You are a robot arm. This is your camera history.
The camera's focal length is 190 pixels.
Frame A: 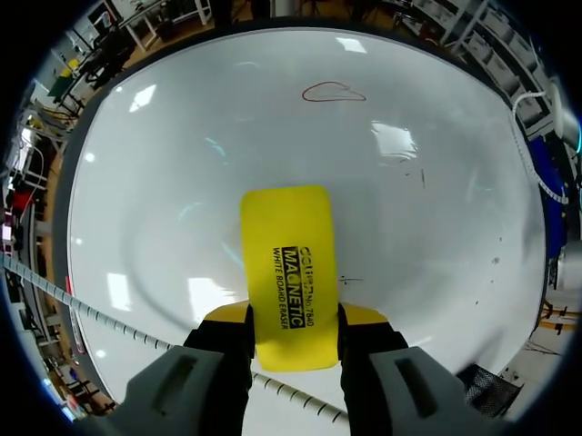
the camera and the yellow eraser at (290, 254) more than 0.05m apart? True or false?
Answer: True
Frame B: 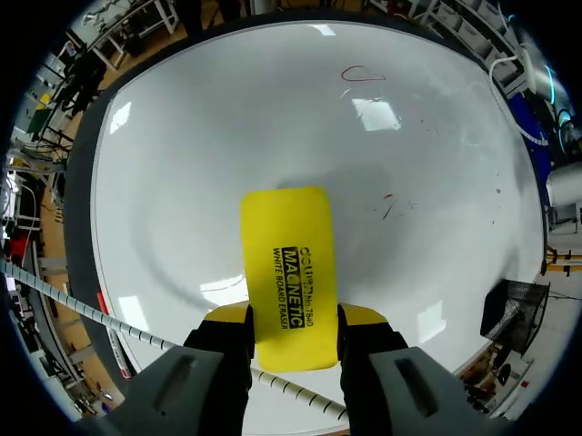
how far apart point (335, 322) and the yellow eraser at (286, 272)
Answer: Approximately 0.038m.
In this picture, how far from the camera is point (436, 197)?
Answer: 0.152m.
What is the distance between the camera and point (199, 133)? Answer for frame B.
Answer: Point (199, 133) sits about 0.154m away.
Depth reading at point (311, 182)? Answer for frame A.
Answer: Close to 0.130m.
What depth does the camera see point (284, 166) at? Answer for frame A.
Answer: Around 0.132m.
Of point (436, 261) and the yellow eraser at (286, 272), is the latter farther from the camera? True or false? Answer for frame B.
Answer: False
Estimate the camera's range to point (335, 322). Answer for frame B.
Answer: Depth: 0.091m.
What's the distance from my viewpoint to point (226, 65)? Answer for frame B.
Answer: 0.162m from the camera.
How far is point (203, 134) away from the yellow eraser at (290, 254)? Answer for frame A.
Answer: That's roughly 0.125m.
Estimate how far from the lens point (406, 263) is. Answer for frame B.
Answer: 0.148m, roughly.
